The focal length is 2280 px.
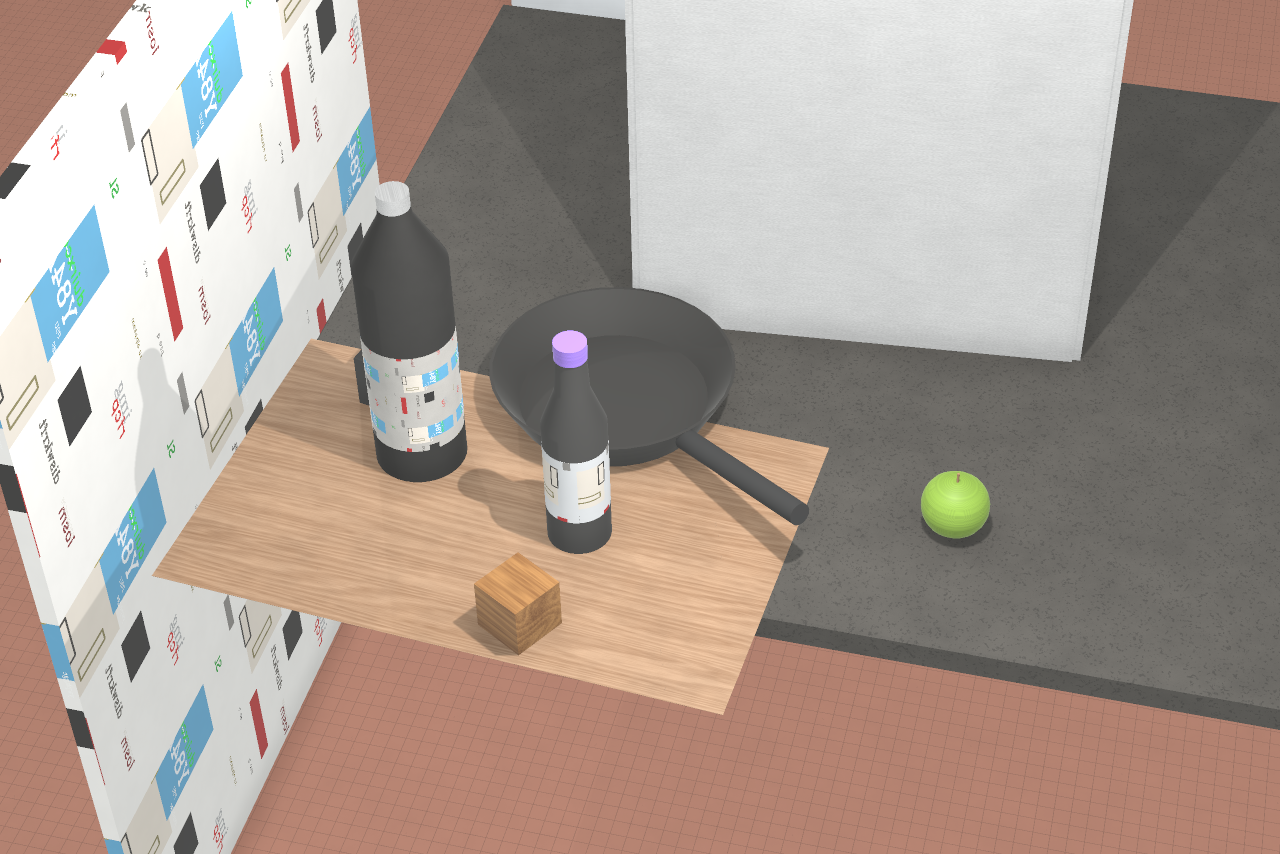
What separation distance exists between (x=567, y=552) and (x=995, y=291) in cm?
50.3

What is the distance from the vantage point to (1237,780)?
2.947 m

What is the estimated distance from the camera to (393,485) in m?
2.167

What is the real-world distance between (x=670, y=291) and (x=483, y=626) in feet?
1.483

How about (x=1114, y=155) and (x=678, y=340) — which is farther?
(x=1114, y=155)

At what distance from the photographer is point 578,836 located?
290.2 cm

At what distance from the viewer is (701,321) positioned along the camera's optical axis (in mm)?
2275

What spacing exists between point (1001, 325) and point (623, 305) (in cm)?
37.9

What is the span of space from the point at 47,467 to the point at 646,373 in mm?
592

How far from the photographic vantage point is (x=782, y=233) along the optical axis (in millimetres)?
2230

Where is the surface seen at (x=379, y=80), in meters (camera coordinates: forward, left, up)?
(4.160, 0.475, 0.632)

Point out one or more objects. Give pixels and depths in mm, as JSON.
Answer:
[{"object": "block", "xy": [518, 603], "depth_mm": 1979}]

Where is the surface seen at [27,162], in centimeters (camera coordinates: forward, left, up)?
(208.9, 56.1, 24.2)

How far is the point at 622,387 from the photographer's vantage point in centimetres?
225.7

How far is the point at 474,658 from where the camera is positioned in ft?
10.257

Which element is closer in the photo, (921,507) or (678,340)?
(921,507)

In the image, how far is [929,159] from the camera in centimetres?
214.2

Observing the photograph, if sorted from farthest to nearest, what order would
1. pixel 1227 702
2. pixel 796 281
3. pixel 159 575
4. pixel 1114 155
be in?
pixel 1114 155
pixel 796 281
pixel 159 575
pixel 1227 702
